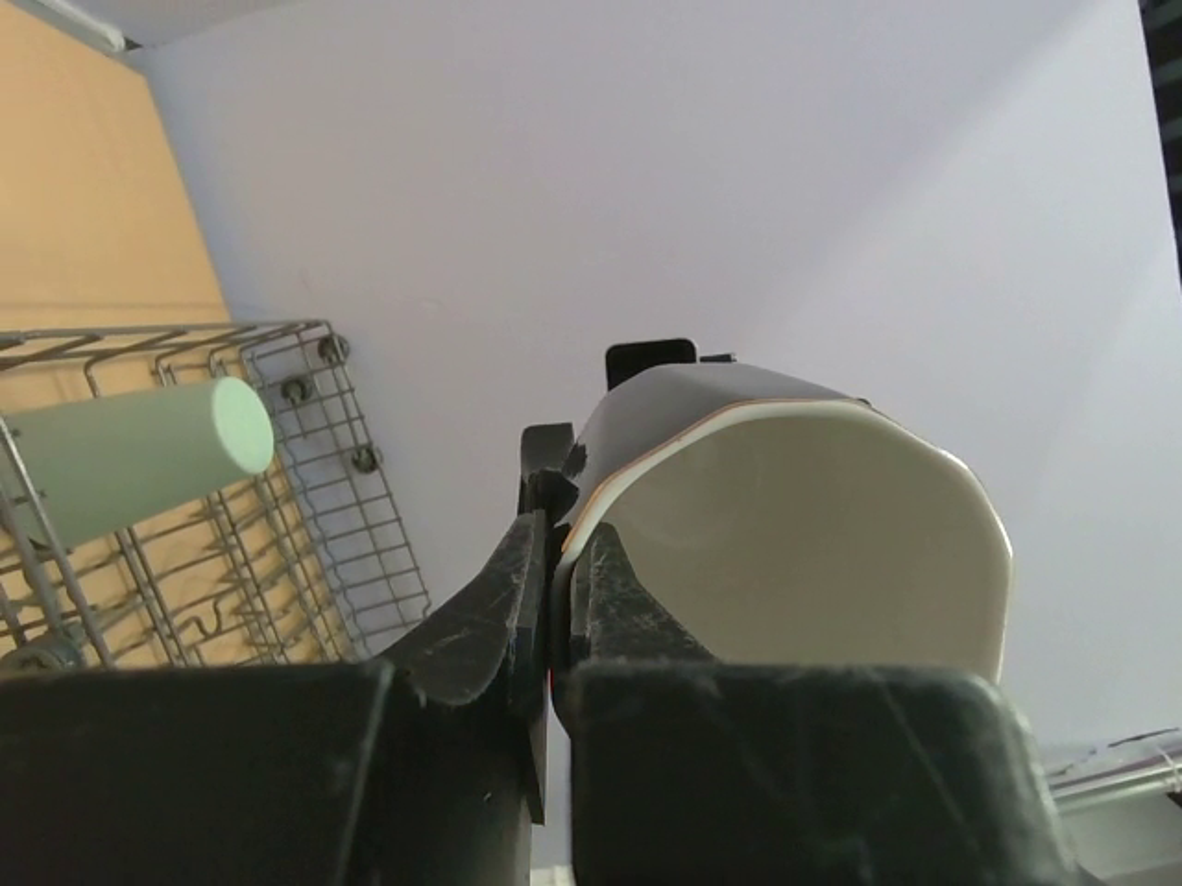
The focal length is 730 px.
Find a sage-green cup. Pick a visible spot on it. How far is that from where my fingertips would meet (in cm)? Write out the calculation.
Where the fingertips would meet: at (568, 532), depth ≈ 14.9 cm
Sage-green cup: at (139, 453), depth ≈ 39.3 cm
Forward = object depth - fingertip depth = 39.3 - 14.9 = 24.4 cm
Right of the fingertips ≈ -24.5 cm
Down from the fingertips ≈ -1.6 cm
Distance = √(forward² + right² + down²) = √(24.4² + (-24.5)² + (-1.6)²) = 34.6 cm
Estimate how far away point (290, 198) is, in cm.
73.2
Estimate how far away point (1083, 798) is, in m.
0.835
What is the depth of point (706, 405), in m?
0.120
